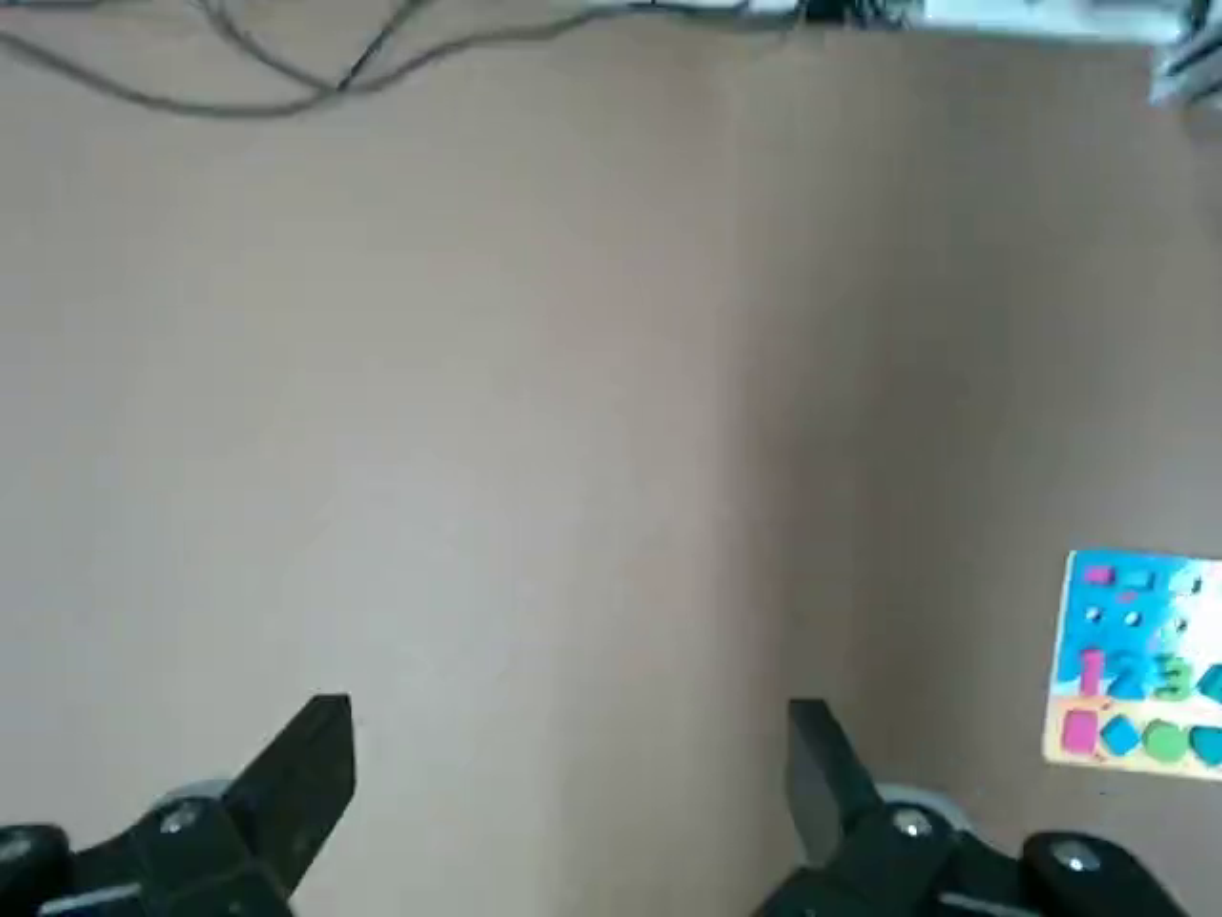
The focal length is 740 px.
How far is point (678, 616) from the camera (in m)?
0.613
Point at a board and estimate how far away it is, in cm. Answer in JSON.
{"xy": [1135, 686], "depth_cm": 60.7}
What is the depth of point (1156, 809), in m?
0.612
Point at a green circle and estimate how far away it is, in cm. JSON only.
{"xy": [1165, 740], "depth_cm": 60.9}
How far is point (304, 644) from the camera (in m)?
0.623
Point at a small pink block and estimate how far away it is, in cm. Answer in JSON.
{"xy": [1079, 730], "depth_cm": 61.0}
